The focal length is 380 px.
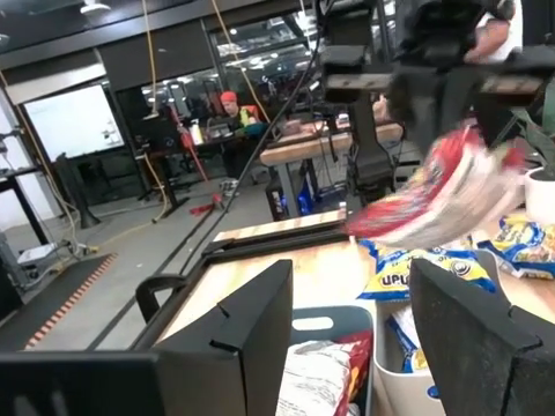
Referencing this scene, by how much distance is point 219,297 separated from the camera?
0.684 meters

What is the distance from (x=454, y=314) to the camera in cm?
7.3

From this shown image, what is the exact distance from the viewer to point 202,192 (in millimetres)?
5017

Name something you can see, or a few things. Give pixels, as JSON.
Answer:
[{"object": "red-and-yellow Maruchan packet", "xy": [434, 199]}]

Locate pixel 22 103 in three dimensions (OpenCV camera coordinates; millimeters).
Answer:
(-3071, -1267, 4845)

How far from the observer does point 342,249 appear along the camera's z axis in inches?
28.95

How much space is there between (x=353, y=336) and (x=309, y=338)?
0.180ft

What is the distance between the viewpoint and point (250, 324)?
67 millimetres

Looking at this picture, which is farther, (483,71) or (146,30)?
(146,30)

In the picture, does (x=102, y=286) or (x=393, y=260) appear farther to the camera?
(x=102, y=286)

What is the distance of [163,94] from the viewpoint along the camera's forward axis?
4.606 meters

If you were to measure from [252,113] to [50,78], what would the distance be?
8.267ft

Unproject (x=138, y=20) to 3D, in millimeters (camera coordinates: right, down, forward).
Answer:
(-1589, -2162, 4480)

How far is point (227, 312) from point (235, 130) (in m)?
4.311

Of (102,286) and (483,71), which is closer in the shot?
(483,71)

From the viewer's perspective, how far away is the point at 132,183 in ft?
16.844

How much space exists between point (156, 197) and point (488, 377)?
535.5cm

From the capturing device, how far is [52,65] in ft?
15.477
